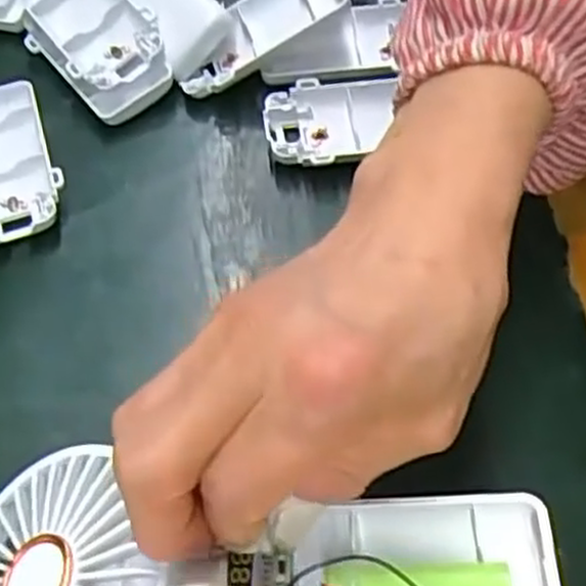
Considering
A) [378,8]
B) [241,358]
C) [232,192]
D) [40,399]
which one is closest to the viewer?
[241,358]

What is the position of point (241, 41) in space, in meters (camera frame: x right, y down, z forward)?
(-0.027, -0.133, 0.411)

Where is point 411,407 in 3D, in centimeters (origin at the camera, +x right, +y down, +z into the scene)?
(2.9, 2.8, 20.0)

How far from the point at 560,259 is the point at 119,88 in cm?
22.5

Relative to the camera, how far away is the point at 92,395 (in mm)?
324

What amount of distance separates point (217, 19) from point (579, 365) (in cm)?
23.8

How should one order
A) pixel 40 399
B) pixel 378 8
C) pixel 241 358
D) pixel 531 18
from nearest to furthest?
pixel 241 358
pixel 531 18
pixel 40 399
pixel 378 8

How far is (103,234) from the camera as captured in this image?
0.363m

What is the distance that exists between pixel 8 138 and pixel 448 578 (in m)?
0.288

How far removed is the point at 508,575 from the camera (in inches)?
8.38

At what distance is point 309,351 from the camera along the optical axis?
0.613ft

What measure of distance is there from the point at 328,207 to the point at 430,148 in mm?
157

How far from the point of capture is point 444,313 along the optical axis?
0.659 ft

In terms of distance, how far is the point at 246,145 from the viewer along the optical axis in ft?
1.287

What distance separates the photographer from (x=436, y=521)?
231mm

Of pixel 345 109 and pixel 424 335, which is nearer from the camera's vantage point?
pixel 424 335

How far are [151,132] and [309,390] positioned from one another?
255 mm

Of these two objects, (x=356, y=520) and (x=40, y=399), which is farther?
(x=40, y=399)

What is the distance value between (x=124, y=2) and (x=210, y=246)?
147mm

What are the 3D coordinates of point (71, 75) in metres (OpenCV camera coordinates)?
(-0.114, -0.112, 0.392)

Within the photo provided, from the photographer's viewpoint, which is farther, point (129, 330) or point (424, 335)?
point (129, 330)

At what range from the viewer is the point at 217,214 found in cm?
37.0

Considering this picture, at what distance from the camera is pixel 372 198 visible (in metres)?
0.236
